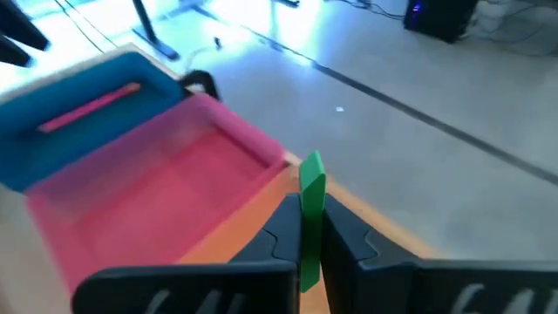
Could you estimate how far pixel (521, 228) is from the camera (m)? 1.28
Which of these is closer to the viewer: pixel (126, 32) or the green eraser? green eraser
